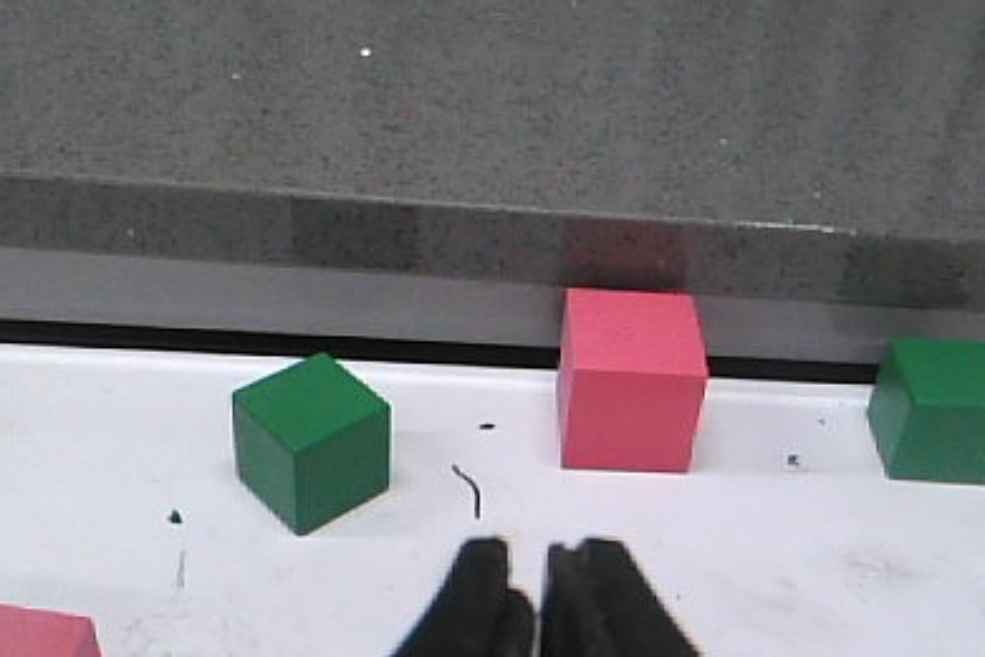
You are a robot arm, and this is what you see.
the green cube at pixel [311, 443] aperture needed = 3 inches
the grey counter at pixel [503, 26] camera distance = 28 inches
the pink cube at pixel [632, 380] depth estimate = 21 inches
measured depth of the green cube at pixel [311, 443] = 20 inches
